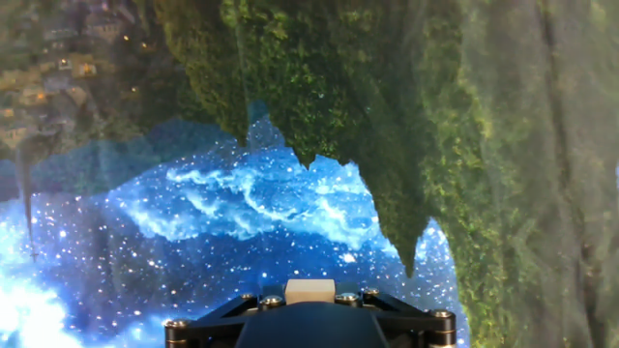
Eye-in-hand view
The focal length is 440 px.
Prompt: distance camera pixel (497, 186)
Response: 33.0 cm

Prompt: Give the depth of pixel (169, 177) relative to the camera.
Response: 33.9 cm

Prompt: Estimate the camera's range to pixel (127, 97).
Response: 34.0 cm

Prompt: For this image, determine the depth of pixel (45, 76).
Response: 34.2 cm

